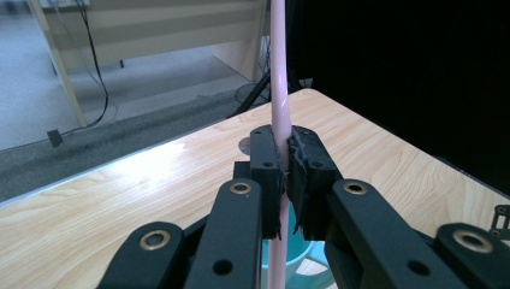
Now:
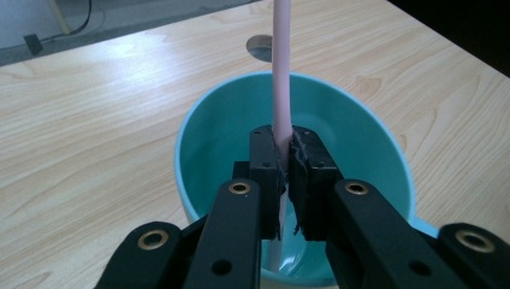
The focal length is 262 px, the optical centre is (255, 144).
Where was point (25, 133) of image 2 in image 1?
[106, 217]
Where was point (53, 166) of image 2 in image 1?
[125, 237]
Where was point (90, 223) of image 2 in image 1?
hidden
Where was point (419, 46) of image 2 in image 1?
[359, 133]
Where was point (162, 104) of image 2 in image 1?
[187, 191]
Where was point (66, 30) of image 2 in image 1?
[84, 124]
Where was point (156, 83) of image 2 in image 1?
[182, 178]
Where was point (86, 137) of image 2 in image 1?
[142, 217]
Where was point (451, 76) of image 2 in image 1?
[382, 153]
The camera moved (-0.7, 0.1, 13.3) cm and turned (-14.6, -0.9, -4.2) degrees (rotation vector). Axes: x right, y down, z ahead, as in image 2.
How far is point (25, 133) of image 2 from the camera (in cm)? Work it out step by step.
Match in image 1: (106, 217)
Lens distortion: small
With the camera's turn undone = (106, 217) rotated by (14.6, 0.9, 4.2) degrees = (114, 138)
Parallax in x = 114 - 25 = 89 px
Pixels from centre = 114 - 255 = -141 px
Depth = (focal length * move right - pixels from centre * move ahead) / parallax = (262 * (-0.7) - (-141) * 13.3) / 89 = (-183.4 - (-1875.3)) / 89 = 1691.9 / 89 = 19.0 cm
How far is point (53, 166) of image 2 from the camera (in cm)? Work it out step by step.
Match in image 1: (125, 237)
Lens distortion: small
With the camera's turn undone = (125, 237) rotated by (14.6, 0.9, 4.2) degrees = (133, 157)
Parallax in x = 133 - 53 = 80 px
Pixels from centre = 133 - 255 = -122 px
Depth = (focal length * move right - pixels from centre * move ahead) / parallax = (262 * (-0.7) - (-122) * 13.3) / 80 = (-183.4 - (-1622.6)) / 80 = 1439.2 / 80 = 18.0 cm
